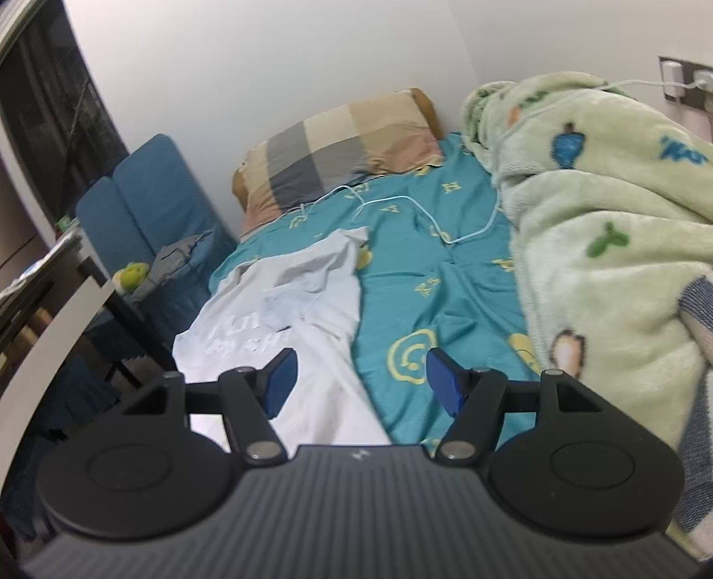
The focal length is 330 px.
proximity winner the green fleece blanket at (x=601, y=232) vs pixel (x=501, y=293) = green fleece blanket at (x=601, y=232)
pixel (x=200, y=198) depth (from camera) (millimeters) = 1354
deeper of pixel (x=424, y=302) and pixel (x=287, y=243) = pixel (x=287, y=243)
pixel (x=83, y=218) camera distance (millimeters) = 1211
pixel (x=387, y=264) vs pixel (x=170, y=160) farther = pixel (x=170, y=160)
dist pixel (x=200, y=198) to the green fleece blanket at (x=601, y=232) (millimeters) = 1502
